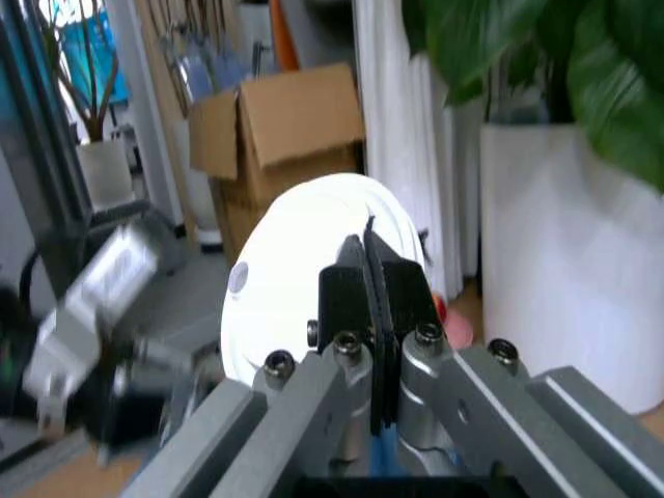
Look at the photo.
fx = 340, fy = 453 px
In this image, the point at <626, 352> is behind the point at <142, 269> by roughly 14.8 in.
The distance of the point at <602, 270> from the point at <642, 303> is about 3.3 in.
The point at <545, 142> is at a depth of 22.1 in.
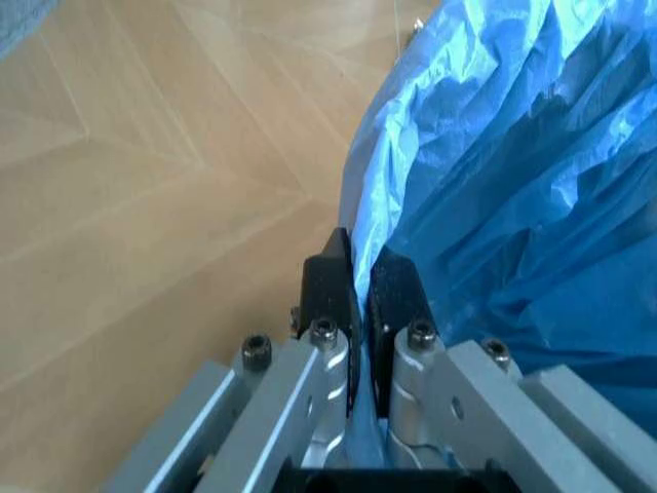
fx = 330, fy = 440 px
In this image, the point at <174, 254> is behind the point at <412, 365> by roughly 17.2 in.
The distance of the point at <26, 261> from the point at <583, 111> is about 25.1 in.
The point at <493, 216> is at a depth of 8.2 in.
